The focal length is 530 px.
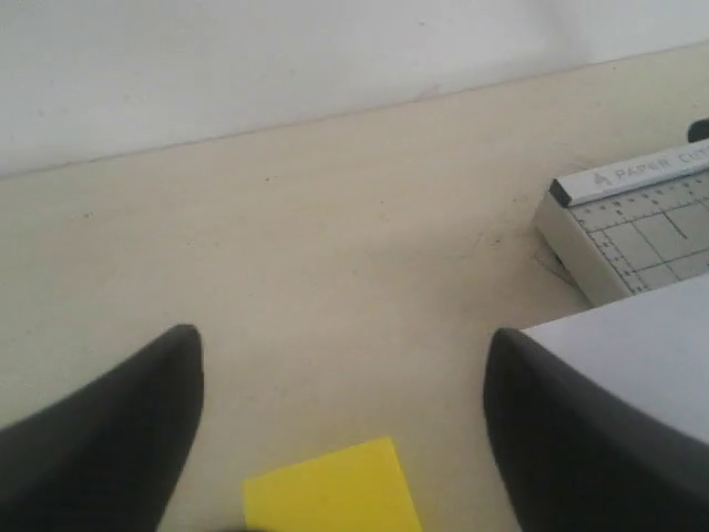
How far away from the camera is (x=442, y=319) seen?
317mm

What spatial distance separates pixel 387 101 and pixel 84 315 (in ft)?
0.885

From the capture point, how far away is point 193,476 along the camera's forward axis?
263mm

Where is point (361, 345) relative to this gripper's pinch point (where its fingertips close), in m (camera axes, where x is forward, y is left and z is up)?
(0.185, -0.009, -0.031)

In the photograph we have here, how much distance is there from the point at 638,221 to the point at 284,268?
8.41 inches

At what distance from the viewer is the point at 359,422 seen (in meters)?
0.279

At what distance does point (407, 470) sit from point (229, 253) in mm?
169

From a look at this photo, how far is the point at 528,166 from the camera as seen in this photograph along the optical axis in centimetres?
39.4

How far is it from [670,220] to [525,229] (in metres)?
0.082

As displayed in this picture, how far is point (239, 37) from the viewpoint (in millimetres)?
348

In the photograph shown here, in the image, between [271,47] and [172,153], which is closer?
[271,47]

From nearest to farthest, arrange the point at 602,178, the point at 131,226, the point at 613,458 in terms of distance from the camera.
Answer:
the point at 613,458, the point at 602,178, the point at 131,226

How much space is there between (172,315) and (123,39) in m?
0.170

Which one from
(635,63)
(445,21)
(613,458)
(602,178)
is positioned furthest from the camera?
(635,63)

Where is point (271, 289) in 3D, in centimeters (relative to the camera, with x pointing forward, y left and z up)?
(32.8, 4.6, -2.9)

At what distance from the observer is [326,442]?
273 mm

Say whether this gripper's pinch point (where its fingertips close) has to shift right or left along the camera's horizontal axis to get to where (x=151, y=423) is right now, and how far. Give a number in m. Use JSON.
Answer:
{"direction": "left", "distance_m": 0.033}

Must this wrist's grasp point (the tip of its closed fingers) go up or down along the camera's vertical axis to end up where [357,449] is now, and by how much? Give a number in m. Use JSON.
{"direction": "down", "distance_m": 0.054}

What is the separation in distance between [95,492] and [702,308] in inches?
11.85

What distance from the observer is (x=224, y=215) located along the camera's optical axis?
1.191ft

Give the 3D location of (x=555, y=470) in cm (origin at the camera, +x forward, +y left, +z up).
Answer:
(8.8, -3.4, -3.7)

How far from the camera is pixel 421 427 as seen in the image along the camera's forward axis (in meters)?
0.279

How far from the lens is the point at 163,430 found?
97mm

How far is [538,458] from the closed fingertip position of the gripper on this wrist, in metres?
0.044

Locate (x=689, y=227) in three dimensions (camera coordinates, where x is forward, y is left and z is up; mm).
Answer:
(314, -199, 8)

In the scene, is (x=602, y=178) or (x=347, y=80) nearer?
(x=602, y=178)
